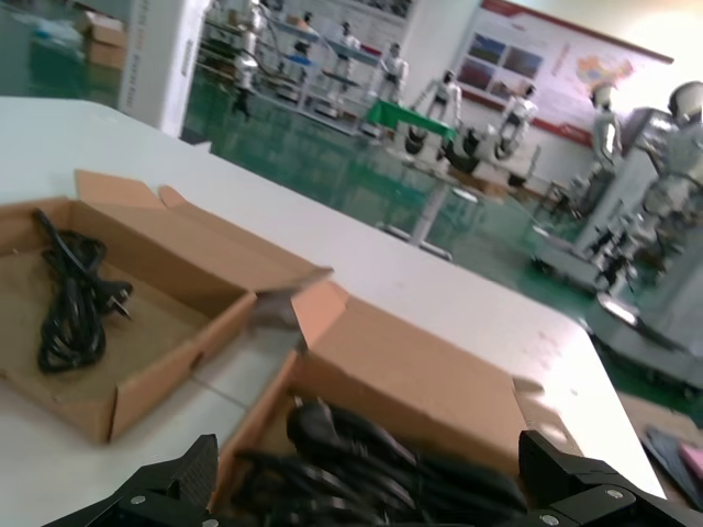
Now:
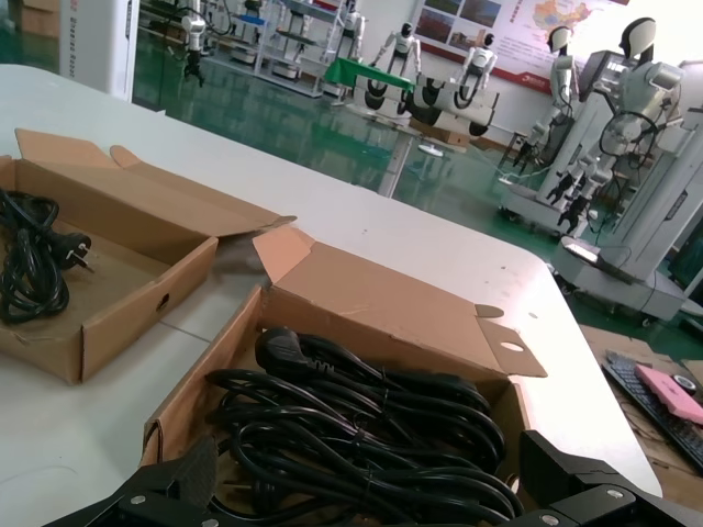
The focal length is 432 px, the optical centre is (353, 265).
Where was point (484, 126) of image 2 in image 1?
[523, 179]
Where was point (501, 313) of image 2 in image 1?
[540, 388]
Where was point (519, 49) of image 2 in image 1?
[559, 101]
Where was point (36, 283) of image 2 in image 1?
[76, 332]
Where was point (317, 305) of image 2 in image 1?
[352, 375]
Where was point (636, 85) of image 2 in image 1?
[683, 146]
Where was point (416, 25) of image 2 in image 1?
[458, 73]
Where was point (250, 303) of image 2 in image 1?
[284, 369]
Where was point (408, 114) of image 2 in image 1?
[446, 161]
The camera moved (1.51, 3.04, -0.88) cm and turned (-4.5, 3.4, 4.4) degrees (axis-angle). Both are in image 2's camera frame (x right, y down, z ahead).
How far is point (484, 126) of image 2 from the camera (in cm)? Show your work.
Same point in image 1: (523, 179)
Lens distortion: small
Without the rotation = (523, 179) rotated by (4.5, -3.4, -4.4) degrees = (489, 133)
Disparity in y = 133 − 126 = 7 px, too small to triangulate
Depth ≈ 164.0 cm
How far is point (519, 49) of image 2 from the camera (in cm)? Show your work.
Same point in image 1: (559, 101)
Lens distortion: small
Without the rotation = (559, 101) rotated by (4.5, -3.4, -4.4) degrees = (520, 51)
Disparity in y = 51 − 49 = 2 px, too small to triangulate
Depth ≈ 409.7 cm
